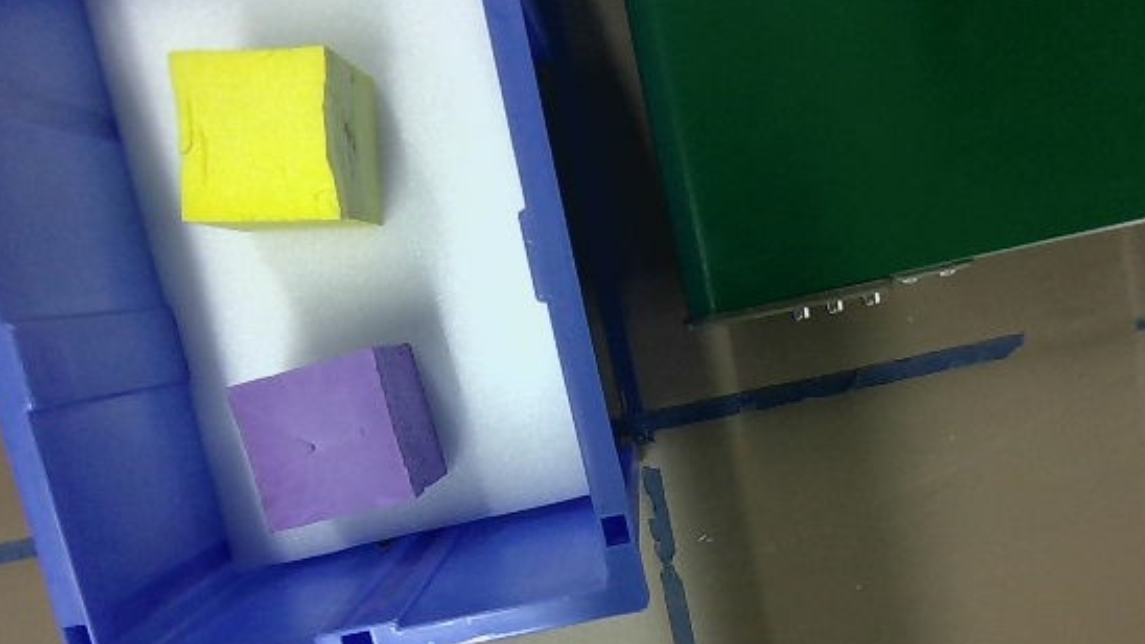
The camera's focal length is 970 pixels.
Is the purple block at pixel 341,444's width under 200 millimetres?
yes
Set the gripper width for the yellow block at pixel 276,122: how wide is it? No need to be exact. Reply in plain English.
Somewhere near 75 millimetres.
